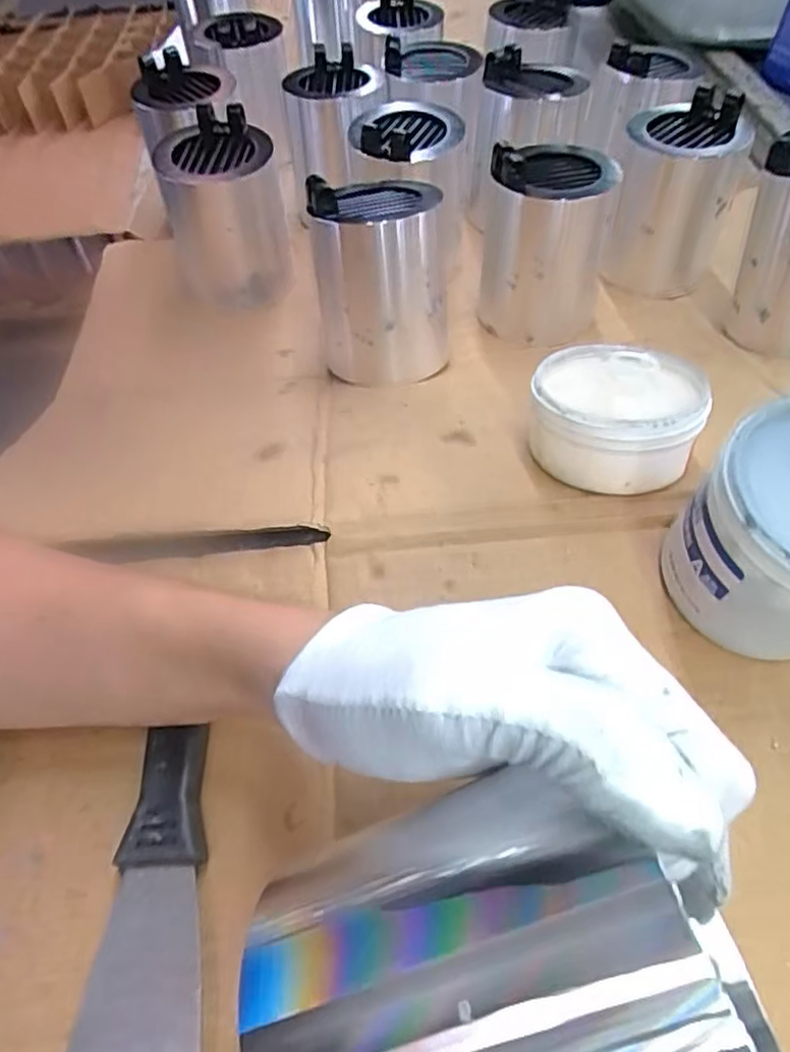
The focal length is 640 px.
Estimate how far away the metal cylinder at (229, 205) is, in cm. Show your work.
Endpoints: (199, 104), (253, 306)
True size ≈ 16.6 cm
Size in the image = √((253 − 199)² + (306 − 104)²) = 209 px
Depth = focal length × true size ÷ size in the image = 640 × 16.6 ÷ 209 = 50.8 cm
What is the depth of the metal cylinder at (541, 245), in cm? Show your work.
Endpoints: (559, 145), (539, 345)
True size ≈ 14.4 cm
Size in the image = √((559 − 539)² + (345 − 145)²) = 201 px
Depth = focal length × true size ÷ size in the image = 640 × 14.4 ÷ 201 = 45.9 cm
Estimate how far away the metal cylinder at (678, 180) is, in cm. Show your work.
Endpoints: (698, 86), (660, 298)
True size ≈ 16.9 cm
Size in the image = √((698 − 660)² + (298 − 86)²) = 215 px
Depth = focal length × true size ÷ size in the image = 640 × 16.9 ÷ 215 = 50.3 cm
